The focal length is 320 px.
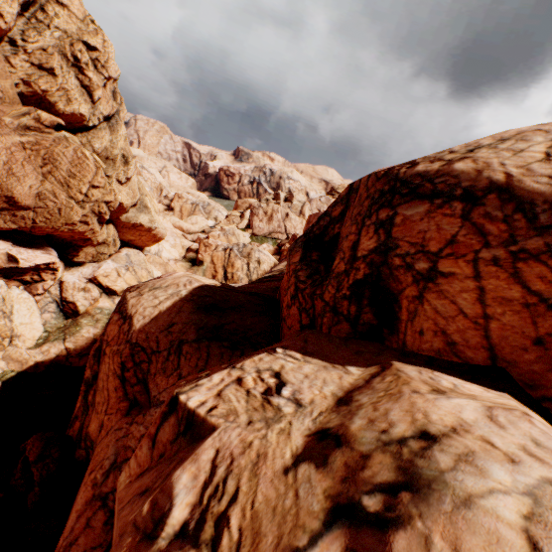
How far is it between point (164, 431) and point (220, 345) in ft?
21.9

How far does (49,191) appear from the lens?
2579 cm

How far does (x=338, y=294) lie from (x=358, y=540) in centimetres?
708

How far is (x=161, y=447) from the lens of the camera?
679 cm

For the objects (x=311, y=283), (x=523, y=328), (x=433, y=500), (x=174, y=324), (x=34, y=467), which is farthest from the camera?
(x=34, y=467)

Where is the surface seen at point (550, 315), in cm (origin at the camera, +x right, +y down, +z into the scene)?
(539, 79, 652)

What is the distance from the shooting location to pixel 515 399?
6.34 meters

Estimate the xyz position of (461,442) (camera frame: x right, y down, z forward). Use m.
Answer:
(2.55, 2.31, 4.46)

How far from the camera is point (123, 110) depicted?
35.8 m

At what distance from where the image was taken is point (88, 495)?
11075mm

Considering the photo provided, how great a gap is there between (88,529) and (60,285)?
28.9 meters

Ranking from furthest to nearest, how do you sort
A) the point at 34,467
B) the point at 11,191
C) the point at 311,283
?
the point at 11,191 → the point at 34,467 → the point at 311,283

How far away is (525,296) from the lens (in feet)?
22.0

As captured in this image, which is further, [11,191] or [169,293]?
[11,191]

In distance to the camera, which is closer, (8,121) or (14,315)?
(8,121)

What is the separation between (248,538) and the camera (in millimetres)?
3998

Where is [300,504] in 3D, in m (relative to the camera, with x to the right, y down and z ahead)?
(0.32, 3.08, 4.20)

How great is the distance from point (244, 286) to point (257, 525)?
63.0 ft

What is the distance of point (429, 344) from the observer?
26.4 feet

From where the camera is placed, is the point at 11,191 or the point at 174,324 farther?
the point at 11,191

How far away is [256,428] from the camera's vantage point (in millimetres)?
5764

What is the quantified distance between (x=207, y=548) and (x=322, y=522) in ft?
5.10

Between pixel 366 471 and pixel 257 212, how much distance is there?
58.6 metres
